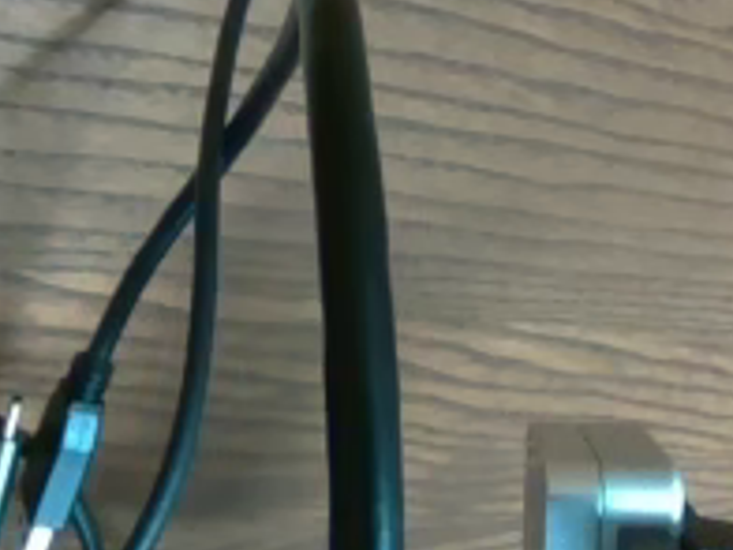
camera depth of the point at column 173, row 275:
29.0 cm
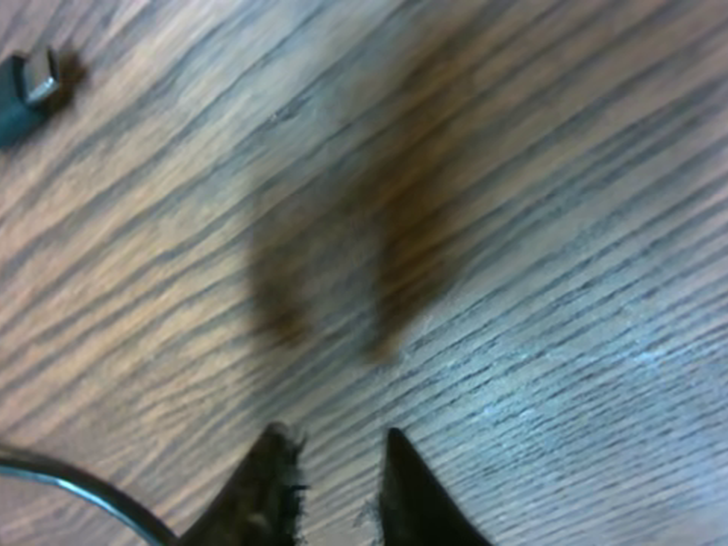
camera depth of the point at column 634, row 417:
10.9 cm
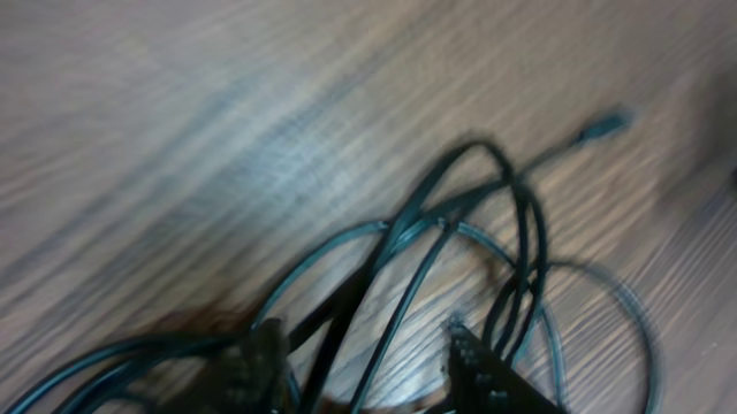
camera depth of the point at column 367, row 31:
18.0 cm
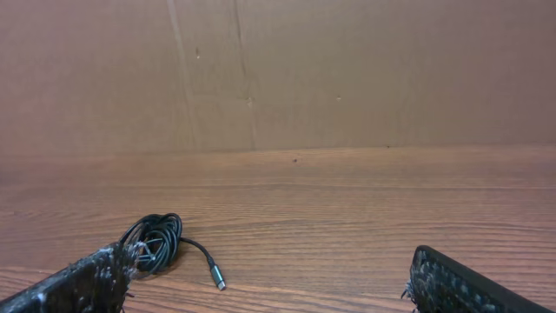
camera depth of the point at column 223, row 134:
66.0 cm
